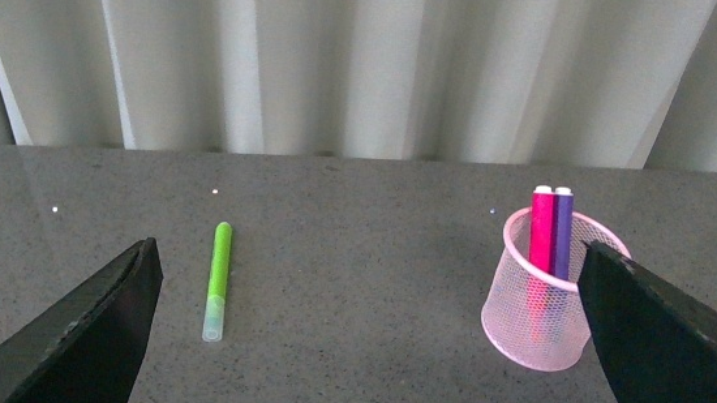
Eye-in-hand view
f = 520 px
Test item: indicate whether the purple pen is located left or right of the gripper. Right
Advance the TCP 50 cm along its approach direction: would it remain short of the purple pen? No
